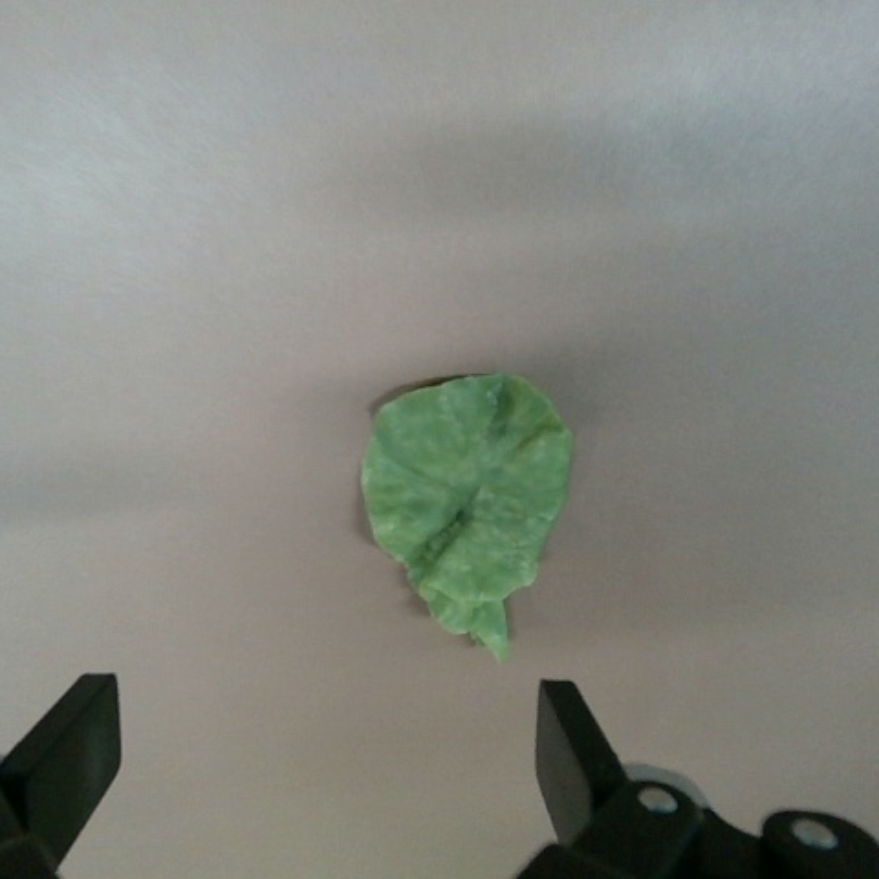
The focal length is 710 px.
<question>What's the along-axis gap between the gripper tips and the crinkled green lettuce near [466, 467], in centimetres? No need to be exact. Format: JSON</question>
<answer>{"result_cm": 18}</answer>
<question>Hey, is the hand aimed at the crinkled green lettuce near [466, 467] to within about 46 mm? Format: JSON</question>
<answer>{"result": false}</answer>
